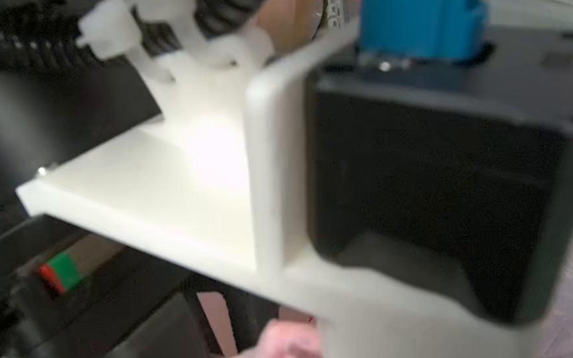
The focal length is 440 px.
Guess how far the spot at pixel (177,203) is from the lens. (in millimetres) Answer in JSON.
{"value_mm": 81}
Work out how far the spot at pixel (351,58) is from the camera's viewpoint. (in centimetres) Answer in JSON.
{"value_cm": 6.2}
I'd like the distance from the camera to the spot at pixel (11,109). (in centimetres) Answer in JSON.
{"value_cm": 9.7}
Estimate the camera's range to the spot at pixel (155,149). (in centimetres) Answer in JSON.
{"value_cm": 9.5}
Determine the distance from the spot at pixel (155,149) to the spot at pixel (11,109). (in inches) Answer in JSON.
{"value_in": 1.4}
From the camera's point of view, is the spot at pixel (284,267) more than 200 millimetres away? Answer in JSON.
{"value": false}
